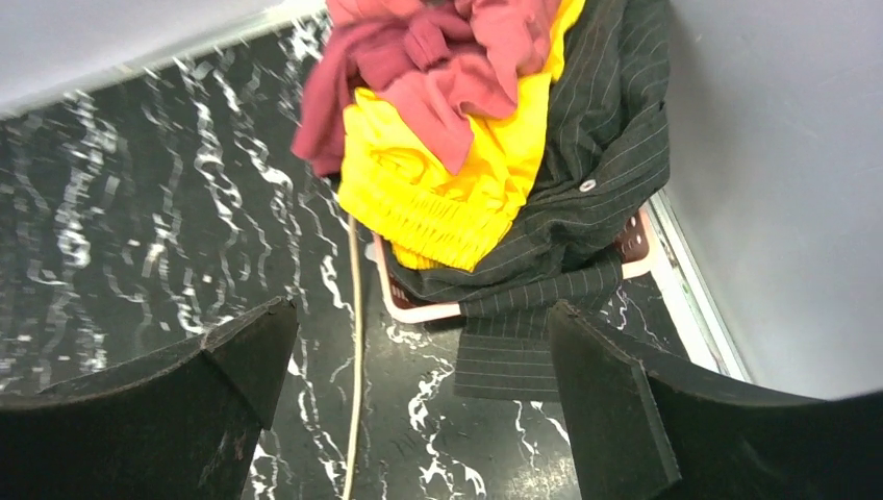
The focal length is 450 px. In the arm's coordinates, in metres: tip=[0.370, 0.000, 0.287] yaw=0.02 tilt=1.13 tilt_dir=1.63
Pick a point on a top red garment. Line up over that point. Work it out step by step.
Top red garment: pixel (457, 63)
Going straight down, the gripper lands at: (457, 348)
Offset right in the image: about 0.012 m
Offset up in the image: about 0.178 m
Image right, in the arm's axes = (cos(yaw), sin(yaw)) = (cos(0.02), sin(0.02)) = (1.000, 0.020)
Image up, in the arm's axes = (-sin(yaw), cos(yaw)) = (-0.020, 1.000)
Move = offset right * image right + offset up * image up = 0.012 * (1.000, 0.020) + 0.178 * (-0.020, 1.000) = (0.008, 0.178) m
Target = tip + move = (0.370, 0.000) + (0.008, 0.178) = (0.378, 0.178) m
Length of the move = sqrt(0.008^2 + 0.178^2) = 0.178 m
Already lined up (within 0.02 m)? 0.178 >= 0.02, so no
